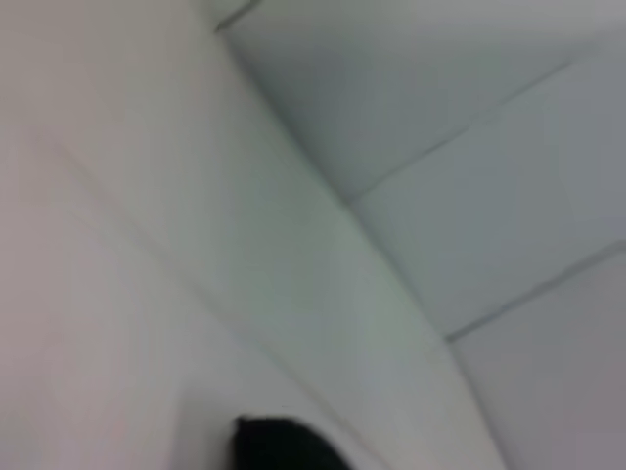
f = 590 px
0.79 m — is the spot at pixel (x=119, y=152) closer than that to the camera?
Yes
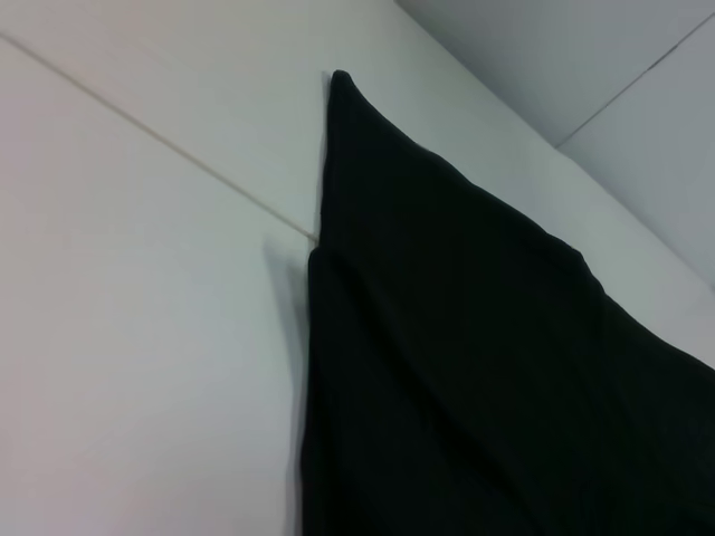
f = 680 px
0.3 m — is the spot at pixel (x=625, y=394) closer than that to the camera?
No
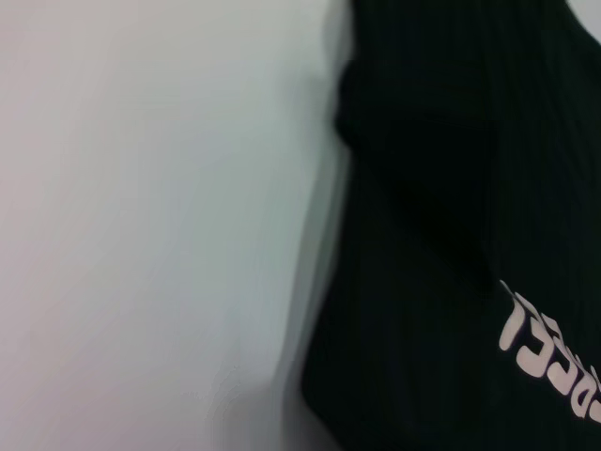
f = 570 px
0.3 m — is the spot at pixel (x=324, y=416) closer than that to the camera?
Yes
